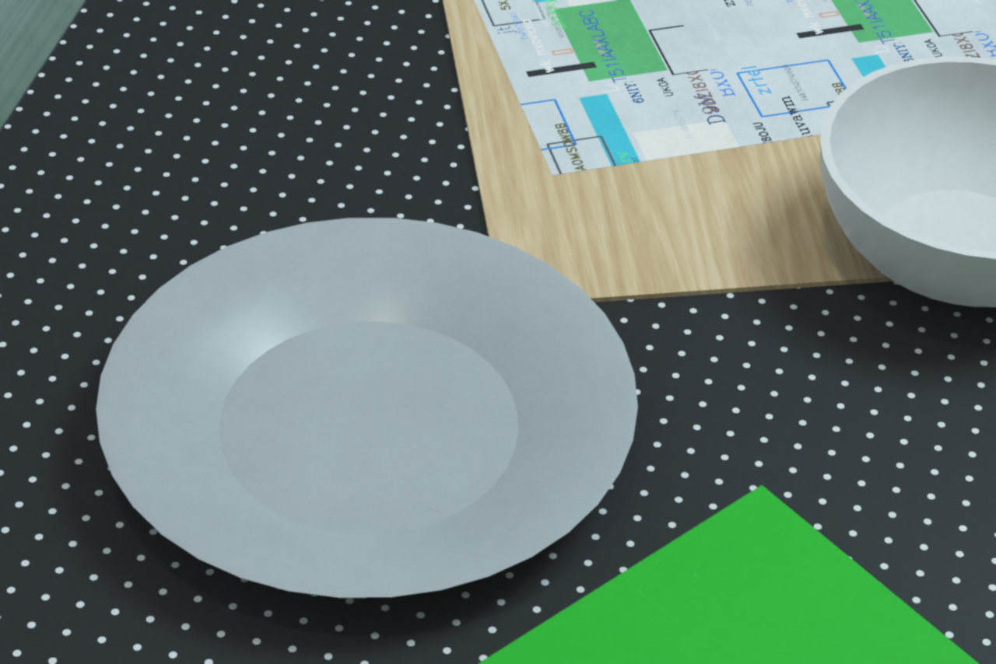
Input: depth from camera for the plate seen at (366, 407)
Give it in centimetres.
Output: 69.1 centimeters
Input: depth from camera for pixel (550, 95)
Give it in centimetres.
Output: 81.4 centimeters
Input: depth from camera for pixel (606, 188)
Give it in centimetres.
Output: 77.7 centimeters
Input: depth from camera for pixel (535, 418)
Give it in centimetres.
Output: 68.6 centimeters
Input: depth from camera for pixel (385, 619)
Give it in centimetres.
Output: 63.9 centimeters
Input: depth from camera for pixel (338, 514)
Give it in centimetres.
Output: 65.9 centimeters
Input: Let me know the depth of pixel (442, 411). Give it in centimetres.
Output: 69.1 centimeters
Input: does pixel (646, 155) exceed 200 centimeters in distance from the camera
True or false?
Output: False
